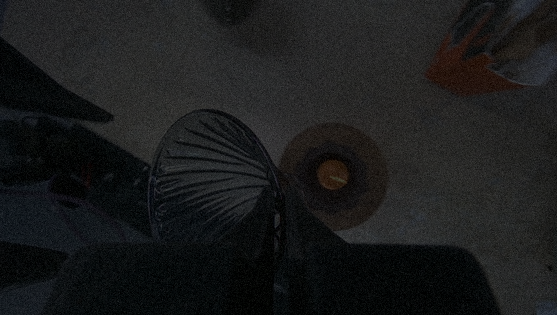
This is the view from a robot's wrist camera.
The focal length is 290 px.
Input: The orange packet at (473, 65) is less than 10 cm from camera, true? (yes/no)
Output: No.
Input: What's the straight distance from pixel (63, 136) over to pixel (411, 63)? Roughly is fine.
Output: 56 cm.
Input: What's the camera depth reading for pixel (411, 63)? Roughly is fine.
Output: 36 cm.
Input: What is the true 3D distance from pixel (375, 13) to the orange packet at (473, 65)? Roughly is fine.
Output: 17 cm.
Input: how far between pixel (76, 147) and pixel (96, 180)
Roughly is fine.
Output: 6 cm.
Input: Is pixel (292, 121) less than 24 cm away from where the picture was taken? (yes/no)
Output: No.
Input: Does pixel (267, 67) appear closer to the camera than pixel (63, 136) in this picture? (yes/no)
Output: Yes.
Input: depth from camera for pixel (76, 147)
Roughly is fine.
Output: 48 cm.
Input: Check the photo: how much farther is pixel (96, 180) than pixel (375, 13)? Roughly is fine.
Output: 13 cm.
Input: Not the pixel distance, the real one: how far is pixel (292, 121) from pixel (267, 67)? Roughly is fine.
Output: 9 cm.
